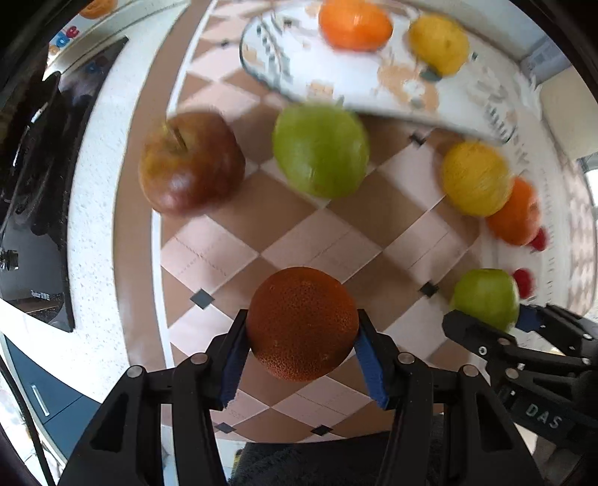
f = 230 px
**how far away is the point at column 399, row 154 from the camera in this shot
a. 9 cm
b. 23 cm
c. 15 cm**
c

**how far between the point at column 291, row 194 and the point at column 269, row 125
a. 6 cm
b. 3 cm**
a

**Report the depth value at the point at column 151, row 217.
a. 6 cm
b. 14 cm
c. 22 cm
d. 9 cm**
b

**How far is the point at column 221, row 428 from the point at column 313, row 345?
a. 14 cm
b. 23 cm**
a

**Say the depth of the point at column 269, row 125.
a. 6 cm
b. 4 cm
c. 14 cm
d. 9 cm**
c

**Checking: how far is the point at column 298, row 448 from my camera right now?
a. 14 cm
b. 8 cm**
a

